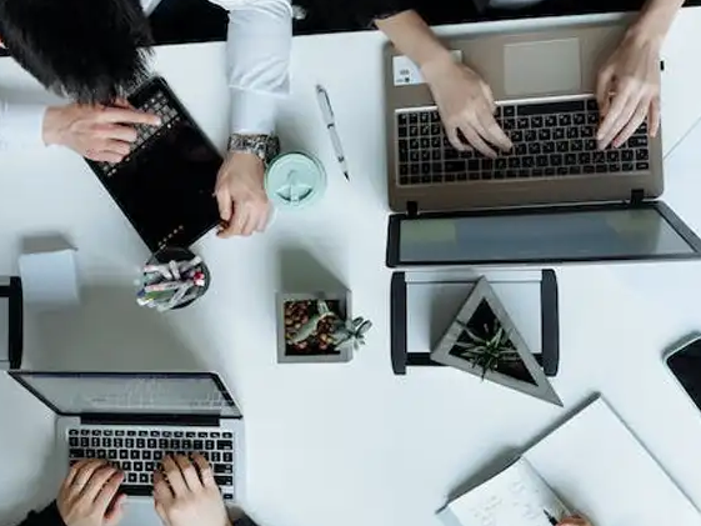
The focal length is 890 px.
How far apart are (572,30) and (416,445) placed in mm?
570

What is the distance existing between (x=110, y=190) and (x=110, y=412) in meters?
0.31

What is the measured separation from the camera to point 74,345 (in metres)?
1.23

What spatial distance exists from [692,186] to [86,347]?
83 cm

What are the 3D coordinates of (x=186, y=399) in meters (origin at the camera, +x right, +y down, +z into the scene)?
(-0.22, 0.18, 1.18)

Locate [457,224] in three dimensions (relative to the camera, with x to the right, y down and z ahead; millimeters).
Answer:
(133, -48, 1125)

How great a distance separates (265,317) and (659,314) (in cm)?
51

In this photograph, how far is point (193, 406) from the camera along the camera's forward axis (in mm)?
1196

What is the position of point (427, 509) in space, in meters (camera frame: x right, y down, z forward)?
(0.10, 0.33, 1.18)

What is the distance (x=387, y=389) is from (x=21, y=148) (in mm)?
611

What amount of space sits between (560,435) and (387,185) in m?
0.40

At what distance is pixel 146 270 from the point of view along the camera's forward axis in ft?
3.80

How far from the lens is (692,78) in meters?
1.16

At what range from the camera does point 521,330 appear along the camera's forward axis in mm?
1168

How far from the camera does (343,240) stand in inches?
47.1

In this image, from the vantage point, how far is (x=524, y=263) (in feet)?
3.56

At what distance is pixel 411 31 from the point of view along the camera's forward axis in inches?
45.8

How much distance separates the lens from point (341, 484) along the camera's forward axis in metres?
1.19
